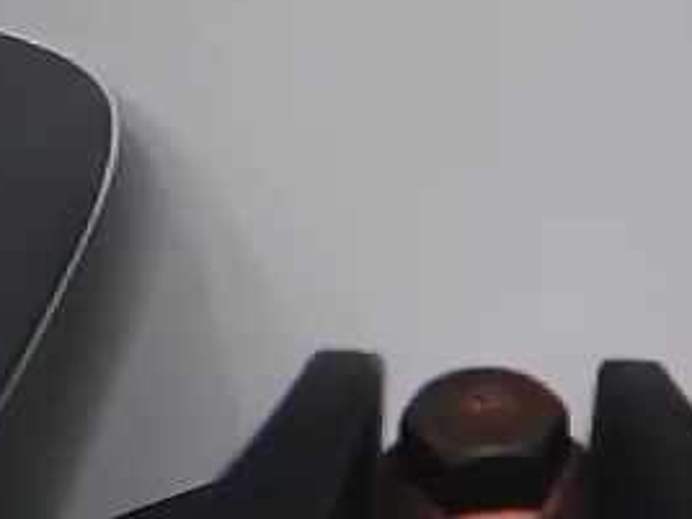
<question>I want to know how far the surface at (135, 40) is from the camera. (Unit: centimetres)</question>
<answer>approximately 98.2 cm</answer>
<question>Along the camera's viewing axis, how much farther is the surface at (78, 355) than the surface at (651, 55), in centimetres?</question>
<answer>approximately 30.7 cm</answer>
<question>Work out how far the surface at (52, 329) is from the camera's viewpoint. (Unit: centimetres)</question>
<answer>approximately 106.9 cm</answer>
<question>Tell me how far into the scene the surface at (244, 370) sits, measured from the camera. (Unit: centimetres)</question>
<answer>approximately 95.4 cm</answer>
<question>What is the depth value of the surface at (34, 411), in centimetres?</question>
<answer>approximately 109.0 cm</answer>
